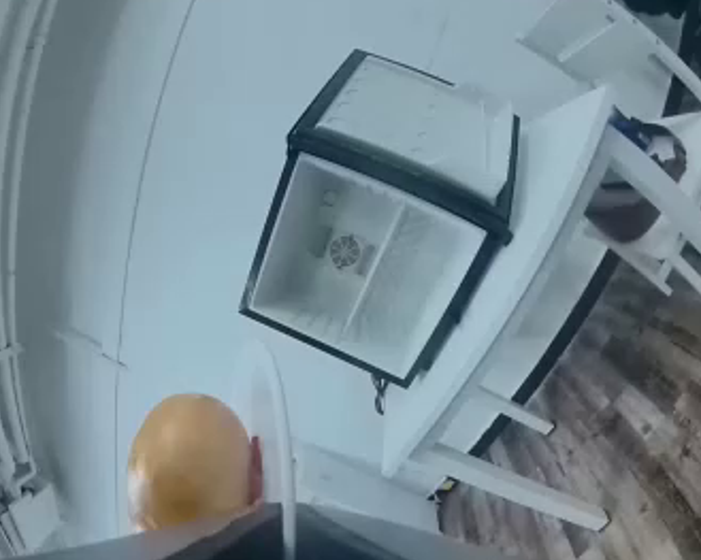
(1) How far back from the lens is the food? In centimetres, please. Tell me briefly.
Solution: That's 10.9 centimeters.
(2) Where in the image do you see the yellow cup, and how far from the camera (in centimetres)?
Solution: I'd need a view that shows the yellow cup, and this one doesn't.
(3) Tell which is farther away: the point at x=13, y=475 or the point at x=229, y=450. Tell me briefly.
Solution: Looks like the point at x=13, y=475.
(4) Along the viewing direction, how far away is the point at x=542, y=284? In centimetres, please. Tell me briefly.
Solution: Depth: 55.3 centimeters.
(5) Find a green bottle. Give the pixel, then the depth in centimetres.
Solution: The camera can't see the green bottle from here.
